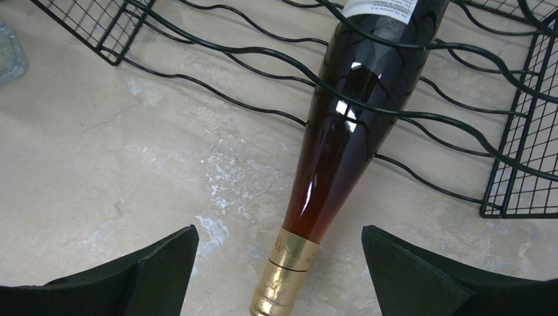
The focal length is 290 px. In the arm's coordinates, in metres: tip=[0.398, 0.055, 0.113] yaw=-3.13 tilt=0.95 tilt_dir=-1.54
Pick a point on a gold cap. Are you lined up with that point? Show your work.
Gold cap: pixel (283, 276)
Where the gripper would land, going straight down: (282, 230)
Offset right in the picture ≈ 0.001 m
Offset up in the picture ≈ -0.031 m
Picture right, in the arm's axes = (cos(yaw), sin(yaw)) = (cos(-3.13), sin(-3.13)) = (-1.000, -0.012)
Picture up, in the arm's axes = (-sin(yaw), cos(yaw)) = (0.012, -1.000)
Move = offset right × picture right + offset up × picture up = 0.001 × (-1.000, -0.012) + (-0.031) × (0.012, -1.000) = (-0.001, 0.031) m
Target = tip + move = (0.398, 0.055) + (-0.001, 0.031) = (0.397, 0.086) m
Distance to move = √((-0.001)² + 0.031²) = 0.031 m
Lined up (within 0.02 m)? 0.031 ≥ 0.02, so no
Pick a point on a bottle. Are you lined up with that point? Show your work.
Bottle: pixel (370, 70)
Where the gripper would land, going straight down: (282, 230)
Offset right in the picture ≈ 0.061 m
Offset up in the picture ≈ 0.103 m
Picture right, in the arm's axes = (cos(yaw), sin(yaw)) = (cos(-3.13), sin(-3.13)) = (-1.000, -0.012)
Picture up, in the arm's axes = (-sin(yaw), cos(yaw)) = (0.012, -1.000)
Move = offset right × picture right + offset up × picture up = 0.061 × (-1.000, -0.012) + 0.103 × (0.012, -1.000) = (-0.060, -0.104) m
Target = tip + move = (0.398, 0.055) + (-0.060, -0.104) = (0.338, -0.049) m
Distance to move = √((-0.060)² + (-0.104)²) = 0.120 m
Lined up (within 0.02 m)? 0.120 ≥ 0.02, so no
